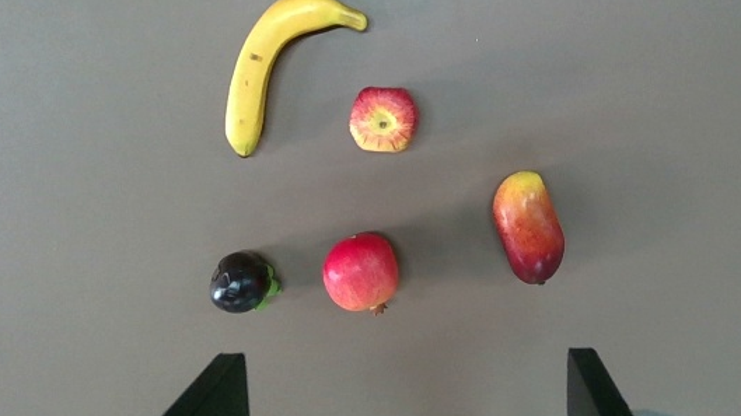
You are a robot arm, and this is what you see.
<question>The apple at (383, 112) sideways from the fingers: how far?
A) left 4.9 centimetres
B) right 4.9 centimetres</question>
<answer>A)</answer>
<question>To get the apple at (383, 112) straight ahead of the gripper, up or down in its camera view?
A) up
B) down</question>
<answer>A)</answer>
<question>Aligning with the banana at (296, 14). Lateral correction? Vertical correction?
A) right 13.2 centimetres / up 16.6 centimetres
B) right 13.2 centimetres / down 16.6 centimetres
C) left 13.2 centimetres / down 16.6 centimetres
D) left 13.2 centimetres / up 16.6 centimetres</question>
<answer>D)</answer>
<question>What is the depth gap between the gripper fingertips and the apple at (383, 112), along the approach direction only?
A) 35.3 centimetres
B) 24.7 centimetres</question>
<answer>A)</answer>
<question>Tell me how much farther the gripper must advance to line up with the banana at (296, 14).
A) 77.8 centimetres
B) 36.5 centimetres
C) 166.0 centimetres</question>
<answer>B)</answer>
